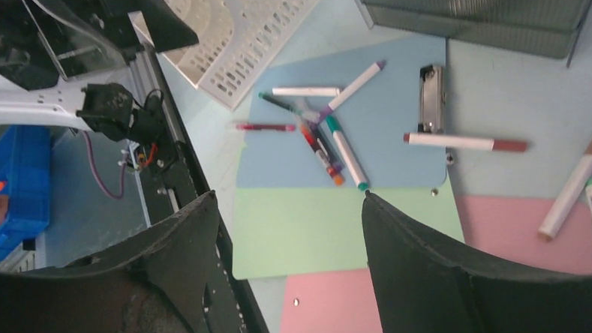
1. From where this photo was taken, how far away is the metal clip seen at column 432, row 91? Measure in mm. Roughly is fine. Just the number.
392
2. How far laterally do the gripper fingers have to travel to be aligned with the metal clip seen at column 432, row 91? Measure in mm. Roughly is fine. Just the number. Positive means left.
-172
